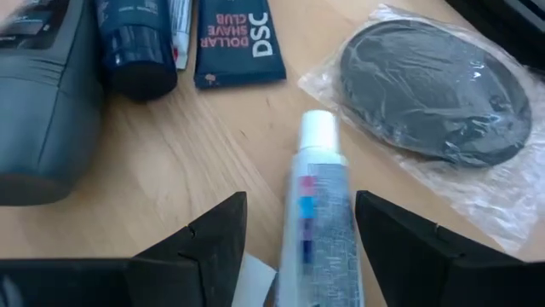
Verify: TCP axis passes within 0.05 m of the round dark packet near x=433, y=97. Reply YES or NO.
NO
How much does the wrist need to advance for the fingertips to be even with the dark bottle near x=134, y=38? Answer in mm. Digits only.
27
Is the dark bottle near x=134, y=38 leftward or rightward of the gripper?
left
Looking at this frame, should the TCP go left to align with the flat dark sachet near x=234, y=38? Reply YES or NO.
YES
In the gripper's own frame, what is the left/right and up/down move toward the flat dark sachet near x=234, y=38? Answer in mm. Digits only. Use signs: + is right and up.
[-30, 62]
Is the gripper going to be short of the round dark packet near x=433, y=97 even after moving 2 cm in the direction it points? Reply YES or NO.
YES
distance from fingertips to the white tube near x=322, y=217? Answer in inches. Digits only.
0.6
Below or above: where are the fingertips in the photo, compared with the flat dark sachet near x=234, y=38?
below
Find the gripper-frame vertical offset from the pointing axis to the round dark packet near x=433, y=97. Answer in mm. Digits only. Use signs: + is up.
35
